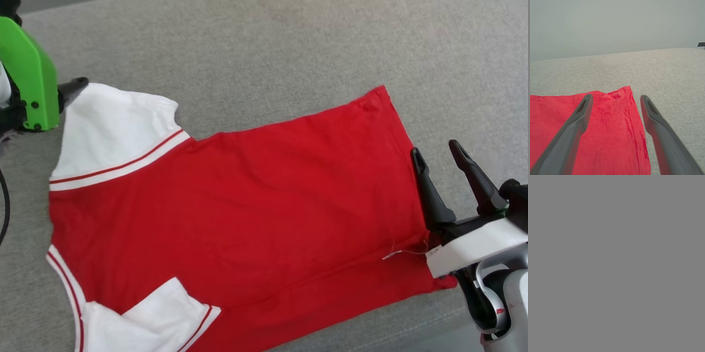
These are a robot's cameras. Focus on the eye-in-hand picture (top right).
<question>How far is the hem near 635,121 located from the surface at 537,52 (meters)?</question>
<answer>~0.612 m</answer>
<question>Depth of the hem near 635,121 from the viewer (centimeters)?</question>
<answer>~18.2 cm</answer>
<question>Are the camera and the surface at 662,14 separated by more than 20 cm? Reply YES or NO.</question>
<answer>YES</answer>
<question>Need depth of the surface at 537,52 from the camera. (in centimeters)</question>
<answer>~56.3 cm</answer>
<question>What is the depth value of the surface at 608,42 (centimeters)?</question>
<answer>~52.2 cm</answer>
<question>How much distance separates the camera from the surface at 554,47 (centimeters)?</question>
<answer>~54.4 cm</answer>
